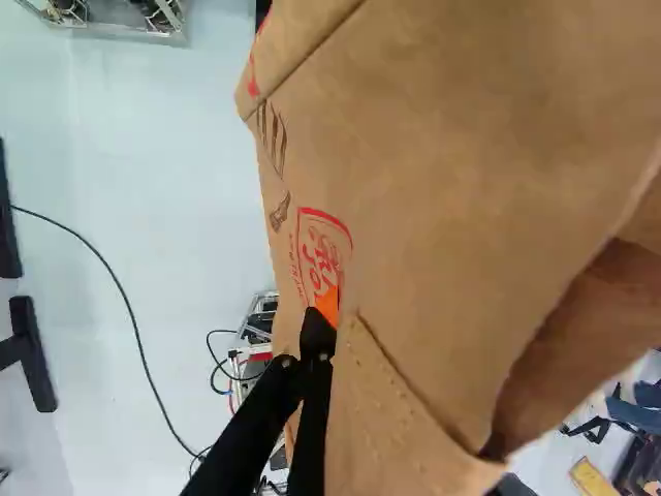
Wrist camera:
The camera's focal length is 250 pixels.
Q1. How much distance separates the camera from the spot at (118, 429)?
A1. 125.6 cm.

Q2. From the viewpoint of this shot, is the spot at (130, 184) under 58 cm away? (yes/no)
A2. No.

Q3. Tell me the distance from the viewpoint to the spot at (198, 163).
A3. 108.4 cm.

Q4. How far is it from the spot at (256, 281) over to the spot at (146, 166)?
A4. 68.4 cm.

